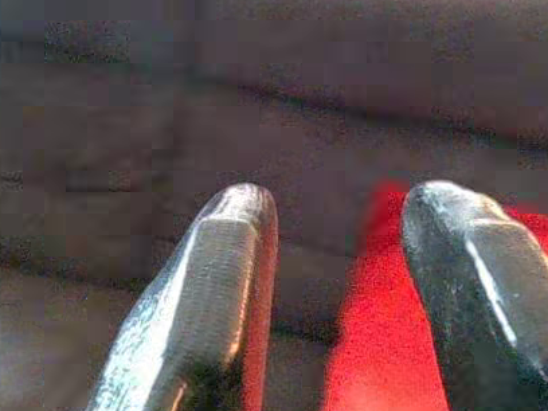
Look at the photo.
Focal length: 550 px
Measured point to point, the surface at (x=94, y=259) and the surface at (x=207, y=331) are 77.7 cm apart.
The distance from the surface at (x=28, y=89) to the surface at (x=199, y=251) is 81.1 cm.
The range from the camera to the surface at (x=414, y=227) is 9.4 cm.
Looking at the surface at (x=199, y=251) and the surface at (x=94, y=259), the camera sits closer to the surface at (x=199, y=251).
